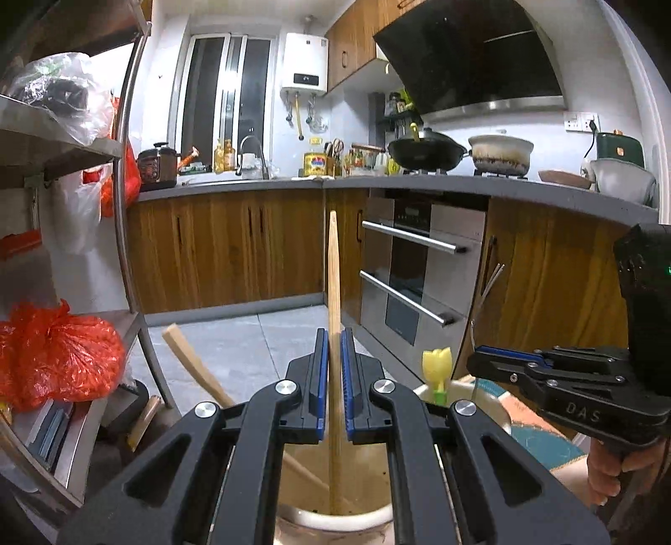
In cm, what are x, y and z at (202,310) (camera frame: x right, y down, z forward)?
(-76.1, 21.0, 137.6)

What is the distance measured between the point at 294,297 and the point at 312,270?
20.0 cm

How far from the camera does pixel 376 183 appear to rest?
91.8cm

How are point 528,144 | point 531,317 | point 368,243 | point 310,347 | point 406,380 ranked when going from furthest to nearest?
point 310,347 → point 368,243 → point 406,380 → point 528,144 → point 531,317

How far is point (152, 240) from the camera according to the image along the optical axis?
44.99 inches

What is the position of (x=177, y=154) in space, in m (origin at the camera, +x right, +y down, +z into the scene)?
(-0.932, -0.724, 1.226)

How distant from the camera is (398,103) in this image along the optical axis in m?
1.331

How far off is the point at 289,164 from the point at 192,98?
1027 mm

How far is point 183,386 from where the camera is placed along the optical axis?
2.928 feet

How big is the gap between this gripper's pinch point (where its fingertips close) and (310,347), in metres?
1.165

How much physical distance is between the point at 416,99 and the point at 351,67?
19.72 inches

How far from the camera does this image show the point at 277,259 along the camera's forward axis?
147.0cm

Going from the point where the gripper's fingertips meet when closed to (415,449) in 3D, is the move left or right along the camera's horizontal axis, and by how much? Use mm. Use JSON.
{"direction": "right", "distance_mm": 22}

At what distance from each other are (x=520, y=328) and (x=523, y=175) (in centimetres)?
54.5

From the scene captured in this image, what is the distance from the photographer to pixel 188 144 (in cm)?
158.9

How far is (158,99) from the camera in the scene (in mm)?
1167

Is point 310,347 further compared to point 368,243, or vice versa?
point 310,347

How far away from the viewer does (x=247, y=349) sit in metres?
1.201

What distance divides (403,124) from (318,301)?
4.248ft

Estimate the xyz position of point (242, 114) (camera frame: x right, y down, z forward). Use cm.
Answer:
(-71.7, -128.8, 168.6)

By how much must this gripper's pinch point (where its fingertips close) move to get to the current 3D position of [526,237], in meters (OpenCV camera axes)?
(0.420, -0.117, 0.309)

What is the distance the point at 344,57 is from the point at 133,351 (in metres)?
2.228

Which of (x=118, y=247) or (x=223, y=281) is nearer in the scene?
(x=118, y=247)

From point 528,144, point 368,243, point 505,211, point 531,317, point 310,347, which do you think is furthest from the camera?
point 310,347

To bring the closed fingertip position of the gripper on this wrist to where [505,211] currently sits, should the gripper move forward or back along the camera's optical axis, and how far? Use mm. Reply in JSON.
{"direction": "forward", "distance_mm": 351}

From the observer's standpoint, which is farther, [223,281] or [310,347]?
[223,281]

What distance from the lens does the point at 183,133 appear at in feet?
5.052
